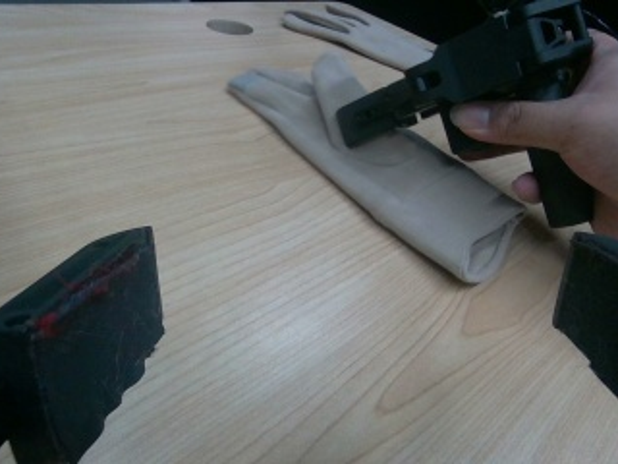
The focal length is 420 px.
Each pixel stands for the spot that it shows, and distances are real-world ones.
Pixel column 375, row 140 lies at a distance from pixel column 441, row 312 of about 12.2 centimetres.
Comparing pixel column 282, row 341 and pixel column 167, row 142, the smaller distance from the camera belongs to pixel column 282, row 341.
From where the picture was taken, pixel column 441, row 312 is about 19.4 centimetres away.
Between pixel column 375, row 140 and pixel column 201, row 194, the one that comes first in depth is pixel column 201, row 194.
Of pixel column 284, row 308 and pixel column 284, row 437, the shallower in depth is pixel column 284, row 437.
